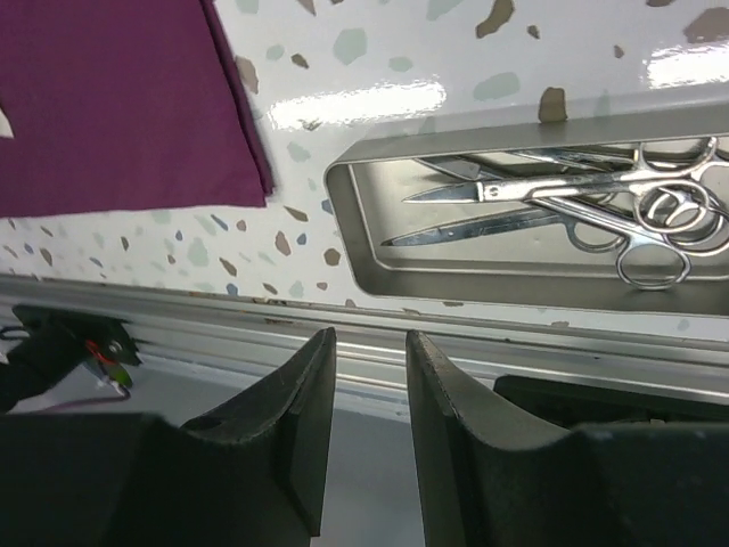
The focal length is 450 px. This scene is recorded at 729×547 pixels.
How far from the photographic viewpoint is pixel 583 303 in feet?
0.767

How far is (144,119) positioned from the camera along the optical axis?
29.3 centimetres

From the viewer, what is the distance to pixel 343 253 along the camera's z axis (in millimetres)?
306

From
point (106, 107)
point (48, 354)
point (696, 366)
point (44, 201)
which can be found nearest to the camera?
point (696, 366)

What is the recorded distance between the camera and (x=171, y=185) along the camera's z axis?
1.052 ft

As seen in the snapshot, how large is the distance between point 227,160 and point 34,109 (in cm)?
16.8

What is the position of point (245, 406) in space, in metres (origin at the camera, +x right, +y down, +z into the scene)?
(-0.023, 0.023, 0.081)

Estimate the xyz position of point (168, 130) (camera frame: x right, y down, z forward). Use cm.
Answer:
(-13.4, -9.8, 29.1)

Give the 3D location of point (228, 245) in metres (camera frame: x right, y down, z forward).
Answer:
(-0.112, -0.027, 0.347)

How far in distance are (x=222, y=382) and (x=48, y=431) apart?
48.7cm

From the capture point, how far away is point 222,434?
4.1 centimetres

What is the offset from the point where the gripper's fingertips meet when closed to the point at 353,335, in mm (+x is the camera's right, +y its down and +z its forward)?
(-15, 26, 212)

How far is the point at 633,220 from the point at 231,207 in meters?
0.251

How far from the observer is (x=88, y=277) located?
0.465m

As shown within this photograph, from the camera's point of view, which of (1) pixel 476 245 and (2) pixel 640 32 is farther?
(1) pixel 476 245

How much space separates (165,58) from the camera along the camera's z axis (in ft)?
0.846

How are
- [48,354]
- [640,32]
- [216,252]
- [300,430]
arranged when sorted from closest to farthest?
1. [300,430]
2. [640,32]
3. [216,252]
4. [48,354]

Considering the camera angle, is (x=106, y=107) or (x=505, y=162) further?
(x=106, y=107)

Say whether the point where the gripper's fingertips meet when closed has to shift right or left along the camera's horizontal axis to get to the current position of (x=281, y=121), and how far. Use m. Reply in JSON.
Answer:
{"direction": "left", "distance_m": 0.052}

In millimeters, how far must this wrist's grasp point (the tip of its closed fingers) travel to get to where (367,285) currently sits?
133

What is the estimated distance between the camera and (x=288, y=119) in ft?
0.839

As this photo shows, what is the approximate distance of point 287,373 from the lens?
10.1 cm

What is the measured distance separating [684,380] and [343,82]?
26.1cm

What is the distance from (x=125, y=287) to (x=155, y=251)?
0.095 meters

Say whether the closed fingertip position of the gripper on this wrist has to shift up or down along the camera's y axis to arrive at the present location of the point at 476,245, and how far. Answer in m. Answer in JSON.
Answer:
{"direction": "up", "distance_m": 0.038}

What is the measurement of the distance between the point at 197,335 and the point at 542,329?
0.329 m

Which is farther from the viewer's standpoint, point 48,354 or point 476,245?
point 48,354
